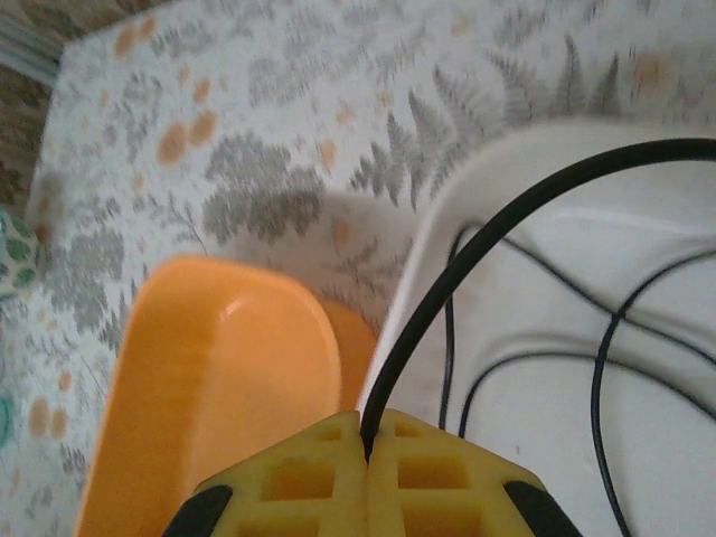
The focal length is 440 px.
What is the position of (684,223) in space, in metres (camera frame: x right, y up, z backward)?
(0.131, 0.018, -0.176)

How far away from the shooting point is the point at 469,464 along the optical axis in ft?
0.224

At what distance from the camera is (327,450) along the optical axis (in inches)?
2.89

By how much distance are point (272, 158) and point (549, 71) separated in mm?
190

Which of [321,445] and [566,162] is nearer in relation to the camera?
[321,445]

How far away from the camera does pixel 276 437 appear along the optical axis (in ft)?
0.893

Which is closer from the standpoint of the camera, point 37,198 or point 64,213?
point 64,213

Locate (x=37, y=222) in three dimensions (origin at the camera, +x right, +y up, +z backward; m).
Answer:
(-0.381, 0.054, -0.508)

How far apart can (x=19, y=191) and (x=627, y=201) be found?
2.337ft

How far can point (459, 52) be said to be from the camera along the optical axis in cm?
25.4

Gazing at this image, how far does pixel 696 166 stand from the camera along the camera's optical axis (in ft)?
0.474

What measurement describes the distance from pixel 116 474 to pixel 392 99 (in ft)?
0.964

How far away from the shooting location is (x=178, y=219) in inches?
14.42

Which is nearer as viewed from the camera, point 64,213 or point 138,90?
point 138,90

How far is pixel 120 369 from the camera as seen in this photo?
0.266 metres

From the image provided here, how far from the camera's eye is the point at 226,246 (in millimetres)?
330

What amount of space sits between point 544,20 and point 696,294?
15.8 centimetres
